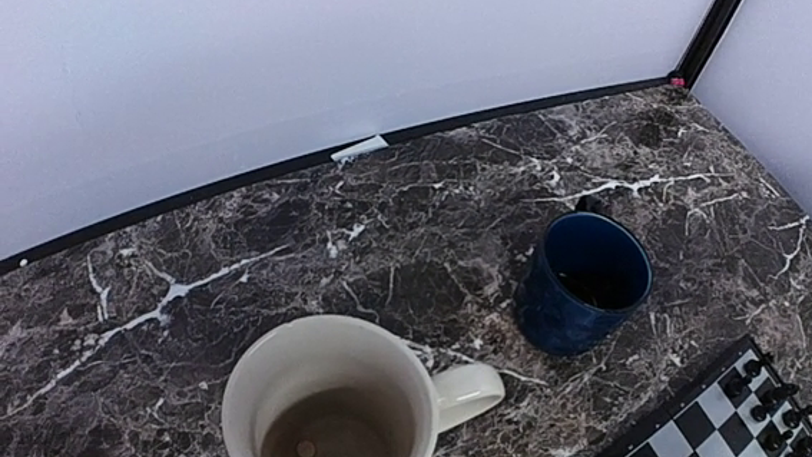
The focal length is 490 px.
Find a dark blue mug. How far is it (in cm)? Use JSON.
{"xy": [587, 280], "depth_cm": 40.2}
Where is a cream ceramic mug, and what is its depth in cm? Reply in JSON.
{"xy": [332, 403], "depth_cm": 29.4}
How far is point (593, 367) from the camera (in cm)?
38.4
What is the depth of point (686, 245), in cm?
48.7
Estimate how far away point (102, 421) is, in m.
0.28
